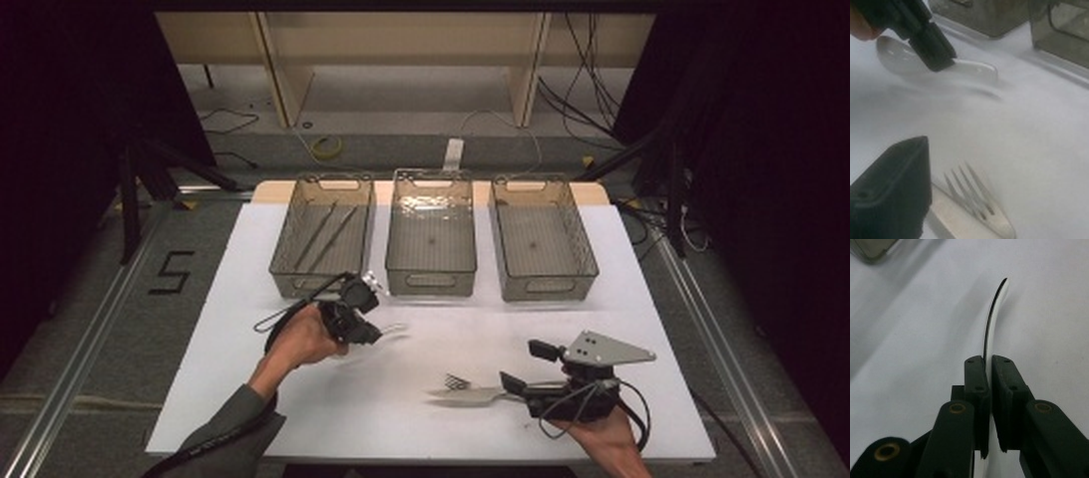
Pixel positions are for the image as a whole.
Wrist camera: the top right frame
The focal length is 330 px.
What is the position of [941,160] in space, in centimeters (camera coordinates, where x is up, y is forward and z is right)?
(-3.3, 26.0, -2.1)

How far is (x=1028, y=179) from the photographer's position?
226 millimetres

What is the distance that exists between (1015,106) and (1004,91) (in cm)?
2.5

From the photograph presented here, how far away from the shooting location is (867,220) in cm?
6.7

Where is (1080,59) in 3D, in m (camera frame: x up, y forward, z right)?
(0.057, 0.300, 0.106)

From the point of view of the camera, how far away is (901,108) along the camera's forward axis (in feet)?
1.06

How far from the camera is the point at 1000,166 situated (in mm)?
241

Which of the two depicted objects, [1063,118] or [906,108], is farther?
[906,108]

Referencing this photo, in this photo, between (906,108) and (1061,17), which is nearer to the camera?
(1061,17)

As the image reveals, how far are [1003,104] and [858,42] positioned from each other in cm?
25.5

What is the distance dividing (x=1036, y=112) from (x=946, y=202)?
0.369 ft

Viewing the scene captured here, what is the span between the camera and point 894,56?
33.8 cm

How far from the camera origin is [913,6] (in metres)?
0.30

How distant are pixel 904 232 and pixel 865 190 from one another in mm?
16

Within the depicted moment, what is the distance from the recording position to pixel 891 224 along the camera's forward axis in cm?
7.1

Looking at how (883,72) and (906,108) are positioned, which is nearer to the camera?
(906,108)

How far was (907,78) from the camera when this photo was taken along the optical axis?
36.2 cm
